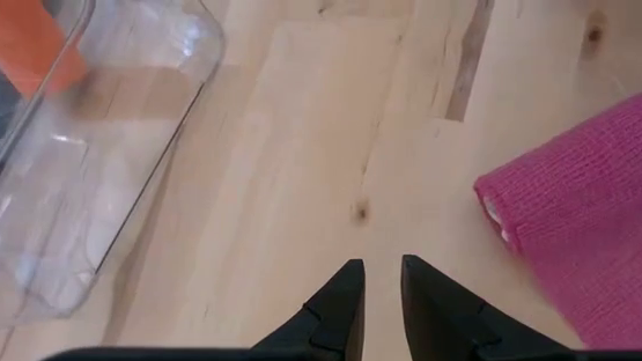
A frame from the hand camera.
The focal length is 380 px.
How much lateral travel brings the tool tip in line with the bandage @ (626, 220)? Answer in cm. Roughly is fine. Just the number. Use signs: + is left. -10
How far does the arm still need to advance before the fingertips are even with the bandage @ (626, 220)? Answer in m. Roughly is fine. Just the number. 0.05
